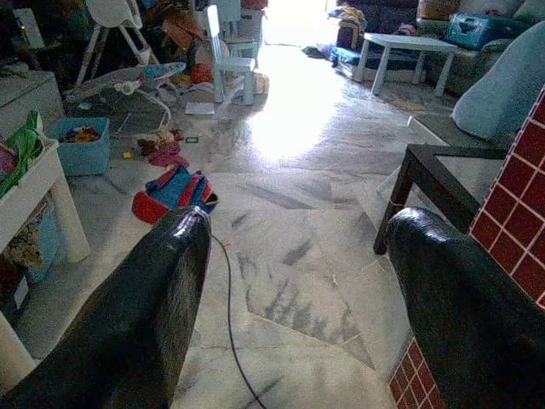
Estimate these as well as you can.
[request] What depth would a depth sensor at the camera report for the point at <166, 250> in inches? Roughly is fine. Format: JSON
[reply] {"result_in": 3}
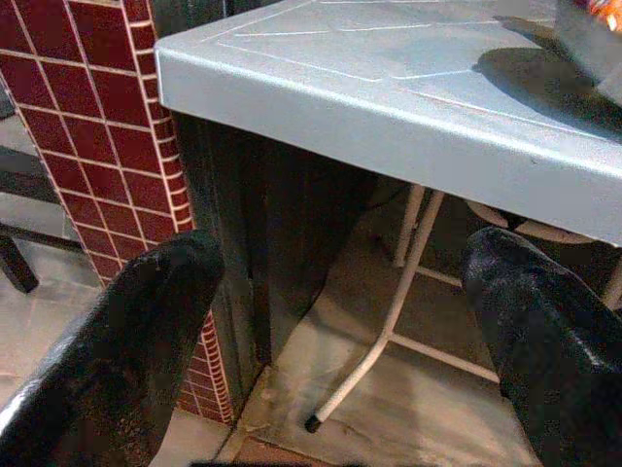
[request] What depth would a depth sensor at the camera report for the point at <471, 53> in inches? Roughly is fine. Format: JSON
[reply] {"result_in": 13}
